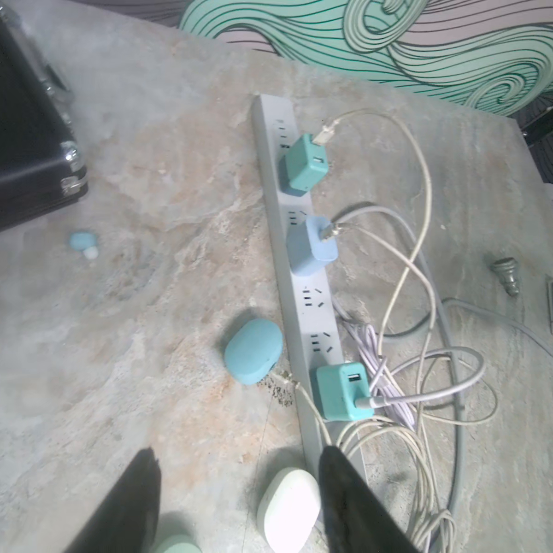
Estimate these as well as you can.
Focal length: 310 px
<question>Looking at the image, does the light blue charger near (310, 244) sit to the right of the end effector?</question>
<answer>Yes</answer>
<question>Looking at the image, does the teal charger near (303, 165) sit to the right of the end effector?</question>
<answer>Yes</answer>
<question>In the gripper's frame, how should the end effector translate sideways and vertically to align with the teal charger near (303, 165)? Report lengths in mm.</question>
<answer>To center the teal charger near (303, 165) on the tool axis, the gripper moves 66 mm to the right and 46 mm up.</answer>
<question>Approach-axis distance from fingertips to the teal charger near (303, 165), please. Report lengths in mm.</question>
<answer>Around 260 mm to go.</answer>
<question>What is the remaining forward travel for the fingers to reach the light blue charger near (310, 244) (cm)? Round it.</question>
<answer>The light blue charger near (310, 244) is 20 cm ahead.</answer>
